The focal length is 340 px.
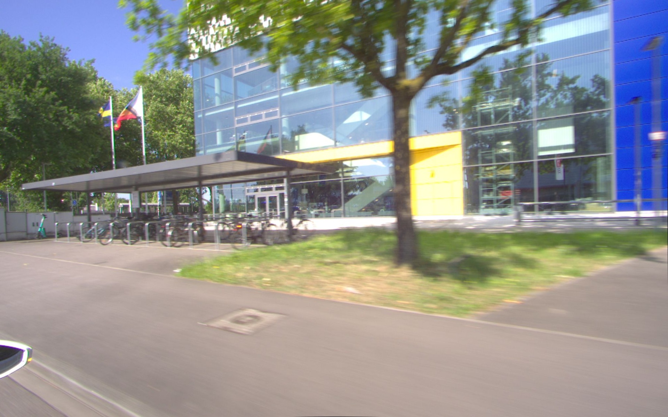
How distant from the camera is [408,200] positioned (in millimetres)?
6684

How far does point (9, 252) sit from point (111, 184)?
4.21 metres

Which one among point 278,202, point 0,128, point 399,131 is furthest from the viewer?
point 278,202

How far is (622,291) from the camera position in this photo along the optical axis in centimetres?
482

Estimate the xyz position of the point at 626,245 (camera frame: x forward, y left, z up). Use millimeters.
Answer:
(7576, -6475, -654)

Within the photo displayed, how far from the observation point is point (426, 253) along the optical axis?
796cm

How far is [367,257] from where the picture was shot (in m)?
8.22

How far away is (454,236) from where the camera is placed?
10.6 meters

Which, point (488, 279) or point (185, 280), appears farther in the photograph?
point (185, 280)

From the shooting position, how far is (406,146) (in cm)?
665

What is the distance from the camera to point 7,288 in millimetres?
6387

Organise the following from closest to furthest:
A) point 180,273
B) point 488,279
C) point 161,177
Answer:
1. point 488,279
2. point 180,273
3. point 161,177

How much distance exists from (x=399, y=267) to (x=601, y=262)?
12.8ft

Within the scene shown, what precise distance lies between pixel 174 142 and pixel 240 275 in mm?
43153

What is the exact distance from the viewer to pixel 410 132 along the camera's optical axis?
6699 mm

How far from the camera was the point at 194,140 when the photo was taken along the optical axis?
46.0 m

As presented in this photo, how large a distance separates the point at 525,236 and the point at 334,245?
5.44 m

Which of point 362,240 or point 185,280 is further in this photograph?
point 362,240

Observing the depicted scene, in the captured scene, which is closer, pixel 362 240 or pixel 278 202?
pixel 362 240

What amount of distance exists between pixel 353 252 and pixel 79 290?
19.2 ft

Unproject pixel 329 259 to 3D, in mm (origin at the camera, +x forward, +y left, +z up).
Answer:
(8128, 110, -1021)

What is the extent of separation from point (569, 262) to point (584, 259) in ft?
1.21

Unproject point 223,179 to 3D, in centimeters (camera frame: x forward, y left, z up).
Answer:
(1453, 470, 143)
